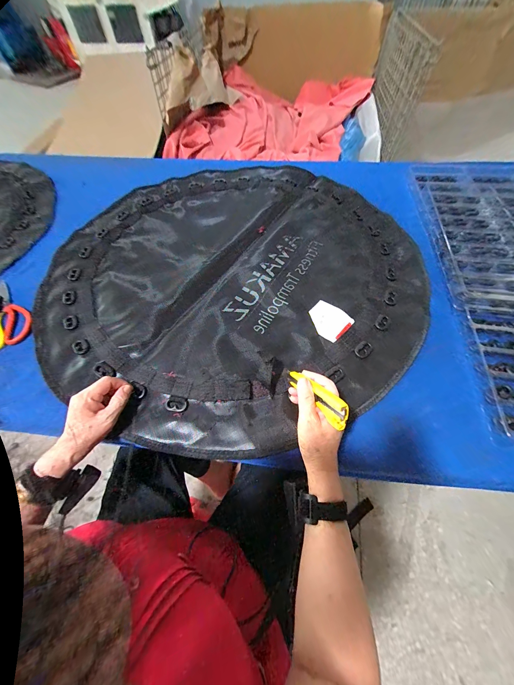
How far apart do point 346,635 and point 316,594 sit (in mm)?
42

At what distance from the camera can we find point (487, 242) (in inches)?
24.36

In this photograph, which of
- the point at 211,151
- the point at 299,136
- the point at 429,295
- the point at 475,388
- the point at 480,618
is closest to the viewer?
the point at 475,388

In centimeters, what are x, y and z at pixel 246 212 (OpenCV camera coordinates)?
(-3.1, -38.5, 75.6)

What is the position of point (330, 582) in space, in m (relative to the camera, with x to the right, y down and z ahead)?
(0.087, 0.282, 0.301)

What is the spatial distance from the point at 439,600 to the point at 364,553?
24.2cm

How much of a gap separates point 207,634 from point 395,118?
186.5cm

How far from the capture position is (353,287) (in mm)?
587

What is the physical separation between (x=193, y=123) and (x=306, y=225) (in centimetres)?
125.4

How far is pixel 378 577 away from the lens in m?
0.881

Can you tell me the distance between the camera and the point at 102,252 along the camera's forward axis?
68.7 centimetres

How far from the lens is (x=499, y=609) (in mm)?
820

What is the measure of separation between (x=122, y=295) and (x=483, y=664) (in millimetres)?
1459

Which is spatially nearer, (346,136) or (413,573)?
(413,573)

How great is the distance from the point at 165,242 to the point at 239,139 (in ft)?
4.221

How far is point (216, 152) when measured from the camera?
1.446 metres

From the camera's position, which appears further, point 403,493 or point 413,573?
point 403,493

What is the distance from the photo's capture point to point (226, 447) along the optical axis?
42.9 cm

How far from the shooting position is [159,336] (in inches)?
20.81

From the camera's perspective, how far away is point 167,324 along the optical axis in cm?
54.3

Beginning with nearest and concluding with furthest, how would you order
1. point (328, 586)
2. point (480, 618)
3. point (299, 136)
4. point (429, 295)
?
point (328, 586), point (429, 295), point (480, 618), point (299, 136)

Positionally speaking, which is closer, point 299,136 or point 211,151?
point 211,151

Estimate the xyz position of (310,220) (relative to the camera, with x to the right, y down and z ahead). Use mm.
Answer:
(151, -345, 721)
